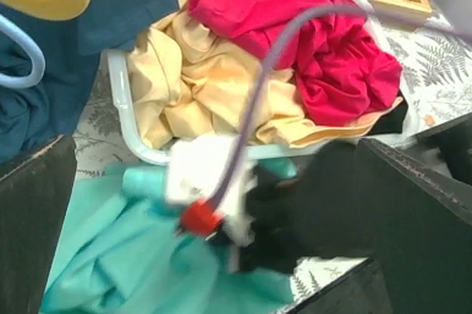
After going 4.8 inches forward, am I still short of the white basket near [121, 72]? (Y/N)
Y

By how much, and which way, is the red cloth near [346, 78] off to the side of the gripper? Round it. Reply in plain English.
That's 5 inches to the right.

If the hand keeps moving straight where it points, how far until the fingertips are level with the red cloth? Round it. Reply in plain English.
I'd say 10 inches.

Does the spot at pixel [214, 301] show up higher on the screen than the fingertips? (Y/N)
N.

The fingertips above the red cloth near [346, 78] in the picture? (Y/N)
N.

